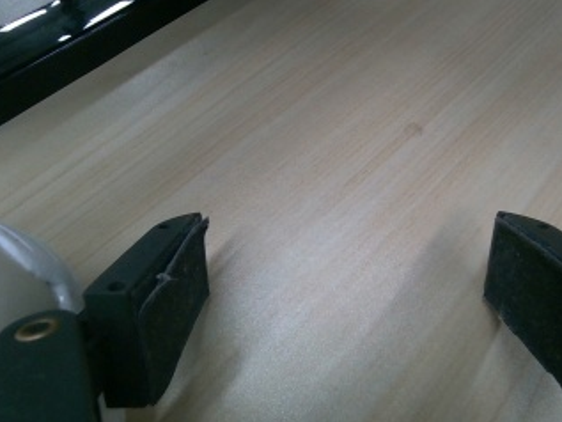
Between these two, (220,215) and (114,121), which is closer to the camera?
(220,215)

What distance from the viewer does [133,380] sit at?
0.204 ft

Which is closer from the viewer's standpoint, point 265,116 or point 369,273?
point 369,273

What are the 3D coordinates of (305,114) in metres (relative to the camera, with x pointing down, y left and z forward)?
(-0.033, -0.009, 0.133)

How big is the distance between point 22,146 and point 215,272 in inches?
3.24

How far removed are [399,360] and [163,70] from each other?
0.421 ft

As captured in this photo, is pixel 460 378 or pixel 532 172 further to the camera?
pixel 532 172

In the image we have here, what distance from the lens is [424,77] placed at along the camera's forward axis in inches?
5.44

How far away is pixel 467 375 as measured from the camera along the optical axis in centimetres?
8.9

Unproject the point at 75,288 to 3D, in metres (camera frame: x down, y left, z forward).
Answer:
(0.015, 0.040, 0.077)

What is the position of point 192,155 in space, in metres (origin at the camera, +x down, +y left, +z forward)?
(-0.018, 0.028, 0.127)

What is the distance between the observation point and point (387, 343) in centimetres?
9.4

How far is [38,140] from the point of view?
0.440ft

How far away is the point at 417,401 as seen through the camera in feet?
0.286

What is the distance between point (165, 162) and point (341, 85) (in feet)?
0.219

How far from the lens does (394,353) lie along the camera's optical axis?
0.304 feet

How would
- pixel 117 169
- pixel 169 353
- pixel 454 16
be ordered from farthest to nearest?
pixel 454 16, pixel 117 169, pixel 169 353

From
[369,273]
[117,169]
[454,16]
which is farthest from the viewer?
[454,16]

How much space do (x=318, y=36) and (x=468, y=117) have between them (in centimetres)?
6.7

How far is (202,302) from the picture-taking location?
98mm

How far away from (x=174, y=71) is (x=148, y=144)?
0.034 metres

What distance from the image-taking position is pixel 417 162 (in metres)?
0.120

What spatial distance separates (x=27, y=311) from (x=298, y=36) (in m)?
0.131
